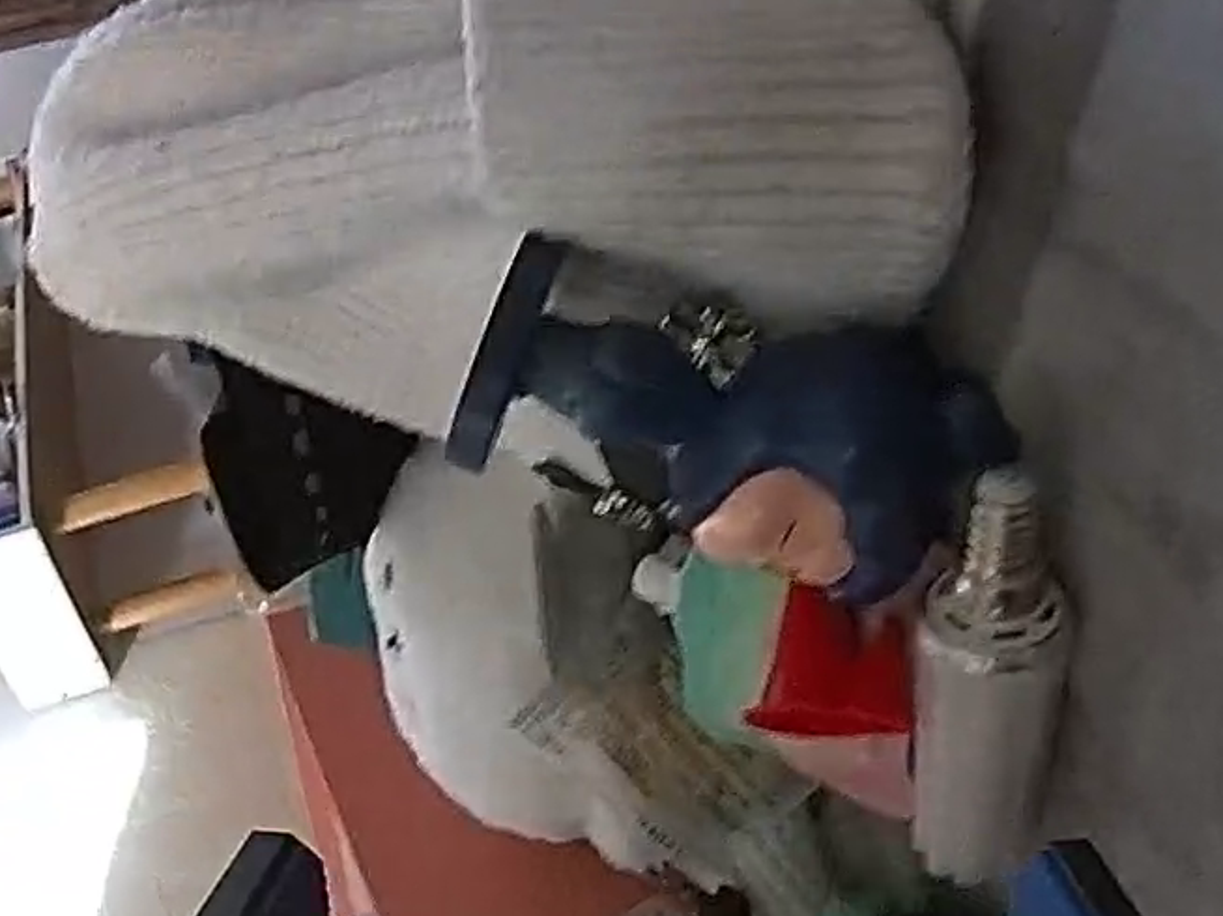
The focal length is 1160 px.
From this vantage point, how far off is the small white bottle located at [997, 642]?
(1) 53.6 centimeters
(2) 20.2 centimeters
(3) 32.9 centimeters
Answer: 2
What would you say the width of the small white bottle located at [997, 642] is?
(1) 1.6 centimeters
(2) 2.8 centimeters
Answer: 2
